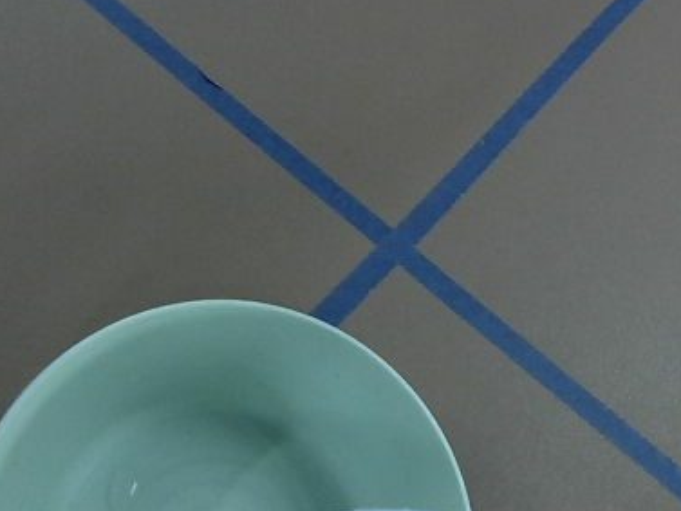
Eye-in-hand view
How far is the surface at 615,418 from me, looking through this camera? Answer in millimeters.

Approximately 285 millimeters.

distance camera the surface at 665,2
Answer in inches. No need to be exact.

Approximately 16 inches.

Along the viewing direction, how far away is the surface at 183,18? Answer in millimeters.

Approximately 325 millimeters.

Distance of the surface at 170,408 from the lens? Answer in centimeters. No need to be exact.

Approximately 24 centimeters.

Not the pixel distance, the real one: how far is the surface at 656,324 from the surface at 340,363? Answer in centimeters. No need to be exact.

Approximately 14 centimeters.

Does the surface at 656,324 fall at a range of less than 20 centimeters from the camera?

No.

